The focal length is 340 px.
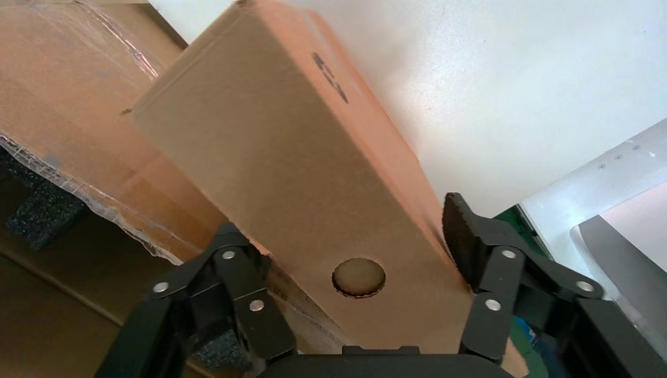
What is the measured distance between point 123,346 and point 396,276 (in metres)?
0.09

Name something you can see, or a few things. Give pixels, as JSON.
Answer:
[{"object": "small box", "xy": [276, 157]}]

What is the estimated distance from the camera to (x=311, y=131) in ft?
0.34

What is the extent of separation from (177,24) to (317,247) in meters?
0.28

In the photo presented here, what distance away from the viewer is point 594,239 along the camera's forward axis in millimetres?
804

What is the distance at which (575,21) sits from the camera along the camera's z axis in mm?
300

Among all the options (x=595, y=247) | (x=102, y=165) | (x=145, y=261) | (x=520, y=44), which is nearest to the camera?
(x=102, y=165)

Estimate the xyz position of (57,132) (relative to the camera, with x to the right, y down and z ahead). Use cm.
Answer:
(-13.4, -2.9, 16.3)

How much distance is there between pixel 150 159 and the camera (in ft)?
0.67

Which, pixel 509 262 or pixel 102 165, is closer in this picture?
pixel 509 262

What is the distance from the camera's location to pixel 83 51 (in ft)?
0.69

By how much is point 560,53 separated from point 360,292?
1.034ft

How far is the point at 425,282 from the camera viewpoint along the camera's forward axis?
0.438 ft

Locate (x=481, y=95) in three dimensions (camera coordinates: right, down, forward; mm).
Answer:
(144, -95, 333)

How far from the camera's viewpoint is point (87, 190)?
6.24 inches

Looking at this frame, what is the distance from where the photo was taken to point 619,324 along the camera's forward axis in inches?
3.42

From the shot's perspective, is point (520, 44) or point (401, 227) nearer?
point (401, 227)

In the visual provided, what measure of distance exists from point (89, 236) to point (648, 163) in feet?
3.43
